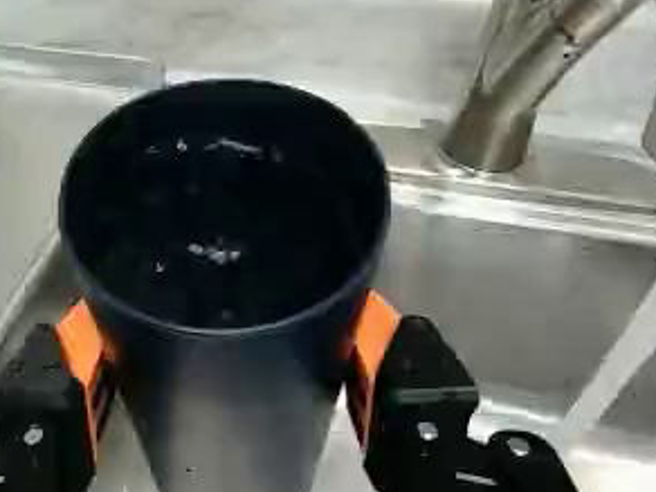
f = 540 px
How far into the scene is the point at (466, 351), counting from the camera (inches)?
18.4
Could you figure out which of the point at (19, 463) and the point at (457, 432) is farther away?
point at (457, 432)
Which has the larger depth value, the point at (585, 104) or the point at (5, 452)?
point at (585, 104)
